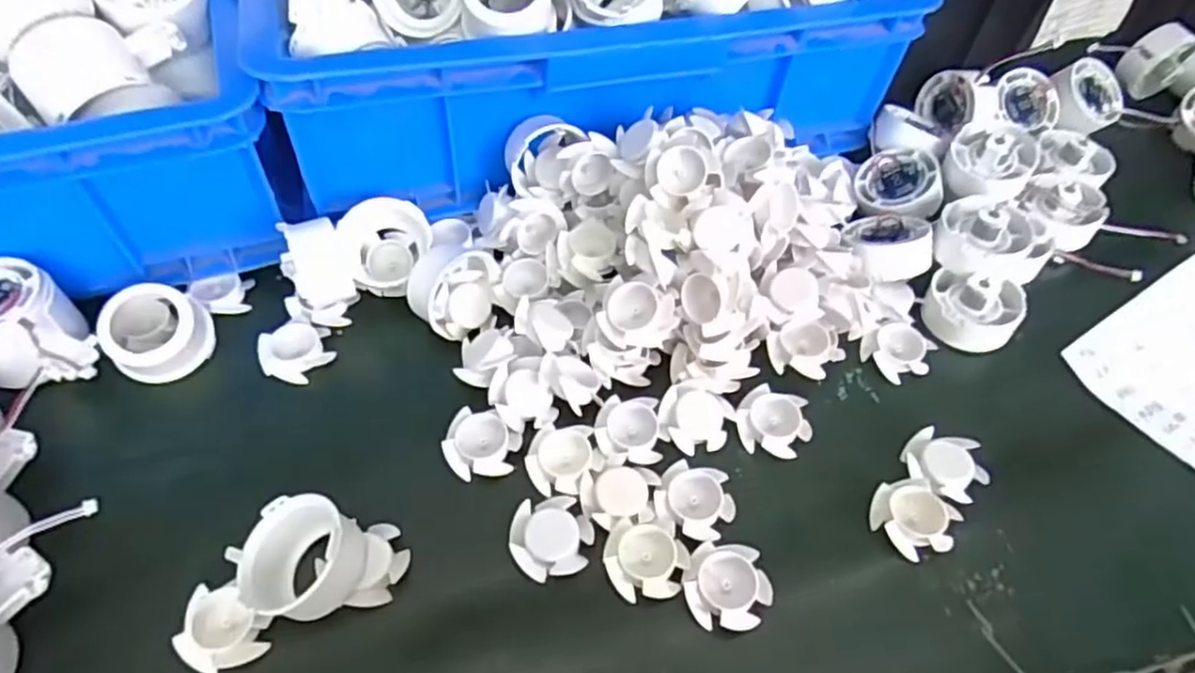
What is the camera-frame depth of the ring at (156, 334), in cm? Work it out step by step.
Edge pixels: (95, 334), (216, 334)
Real size across the line of sight ~ 6.9 cm
Size in pixels = 216 - 95 = 121 px
Focal length ~ 710 px
Depth = focal length * real size / size in pixels = 710 * 6.9 / 121 = 40.5 cm
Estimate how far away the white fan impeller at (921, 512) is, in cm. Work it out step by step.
Edge pixels: (877, 487), (952, 549)
Real size across the line of sight ~ 4.9 cm
Size in pixels = sqrt((952 - 877)**2 + (549 - 487)**2) = 97 px
Depth = focal length * real size / size in pixels = 710 * 4.9 / 97 = 35.9 cm
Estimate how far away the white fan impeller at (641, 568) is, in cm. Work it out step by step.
Edge pixels: (603, 562), (689, 562)
Real size across the line of sight ~ 4.2 cm
Size in pixels = 689 - 603 = 86 px
Depth = focal length * real size / size in pixels = 710 * 4.2 / 86 = 34.7 cm
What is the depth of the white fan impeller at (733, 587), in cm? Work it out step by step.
Edge pixels: (682, 586), (772, 586)
Real size across the line of sight ~ 4.3 cm
Size in pixels = 772 - 682 = 90 px
Depth = focal length * real size / size in pixels = 710 * 4.3 / 90 = 33.9 cm
